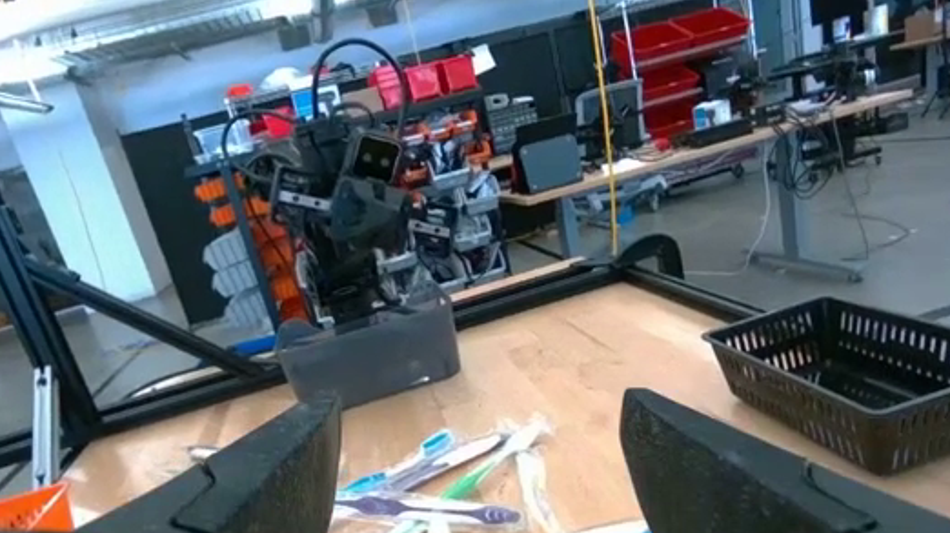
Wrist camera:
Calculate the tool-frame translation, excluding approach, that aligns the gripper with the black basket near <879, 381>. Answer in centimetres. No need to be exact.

Right: 31 centimetres, down: 13 centimetres.

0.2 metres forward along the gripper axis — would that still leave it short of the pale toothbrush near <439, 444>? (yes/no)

Yes.

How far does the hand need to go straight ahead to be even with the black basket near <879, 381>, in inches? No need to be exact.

11 inches.

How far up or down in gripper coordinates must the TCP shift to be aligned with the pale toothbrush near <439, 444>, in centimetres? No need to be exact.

Down: 22 centimetres.

